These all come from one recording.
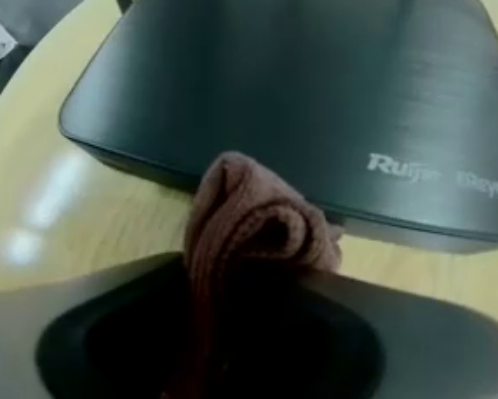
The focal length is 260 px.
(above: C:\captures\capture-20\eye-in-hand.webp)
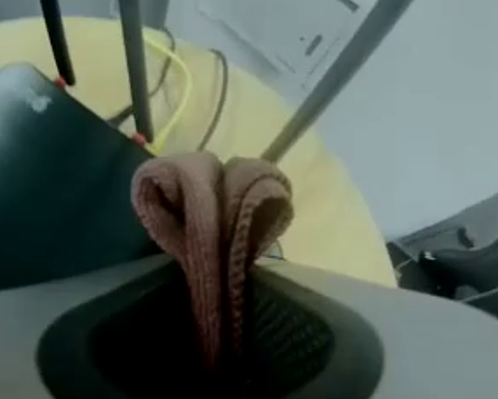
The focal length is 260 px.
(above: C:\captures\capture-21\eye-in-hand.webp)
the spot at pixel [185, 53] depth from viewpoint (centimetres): 26.3
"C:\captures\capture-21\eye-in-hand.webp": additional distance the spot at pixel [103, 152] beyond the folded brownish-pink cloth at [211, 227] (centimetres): 5.3
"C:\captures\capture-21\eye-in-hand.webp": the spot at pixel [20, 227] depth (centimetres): 11.4
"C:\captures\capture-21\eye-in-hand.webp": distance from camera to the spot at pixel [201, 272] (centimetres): 9.7
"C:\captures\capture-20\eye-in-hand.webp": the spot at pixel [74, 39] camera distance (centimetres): 18.4
